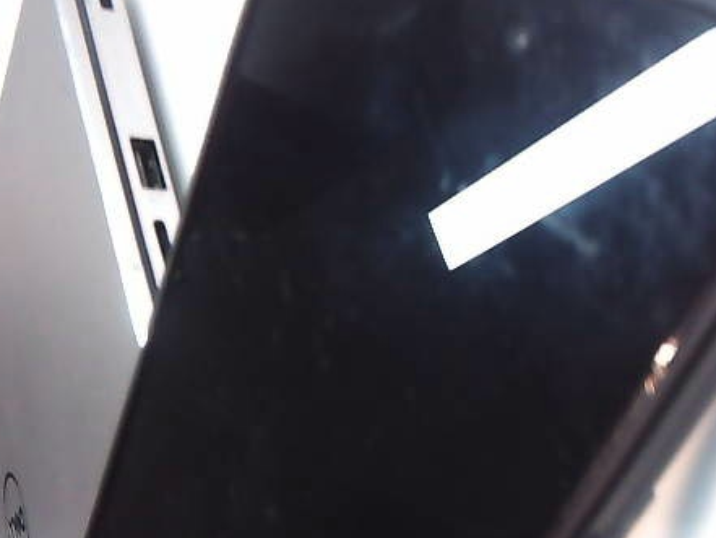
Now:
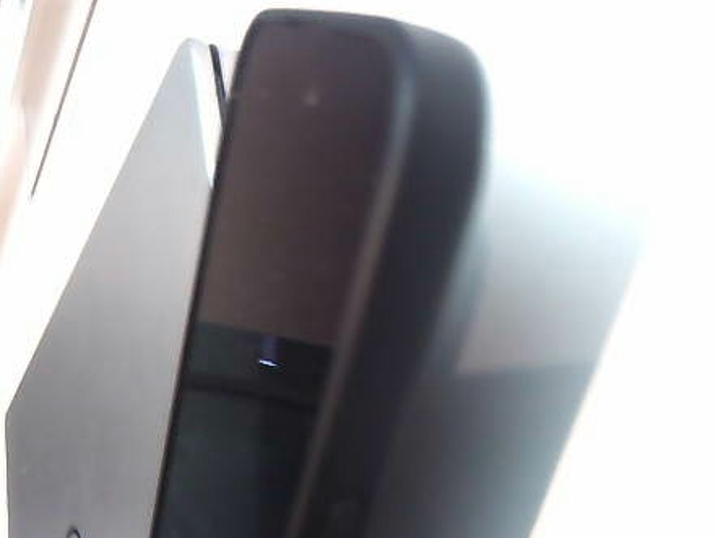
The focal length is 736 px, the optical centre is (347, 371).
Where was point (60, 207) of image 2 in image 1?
out of view
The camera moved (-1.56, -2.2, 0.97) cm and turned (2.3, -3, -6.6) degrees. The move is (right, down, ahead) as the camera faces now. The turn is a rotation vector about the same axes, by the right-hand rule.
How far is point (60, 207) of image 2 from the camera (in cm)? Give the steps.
Match in image 1: out of view, so can't triangulate
Estimated depth ≈ 37.1 cm
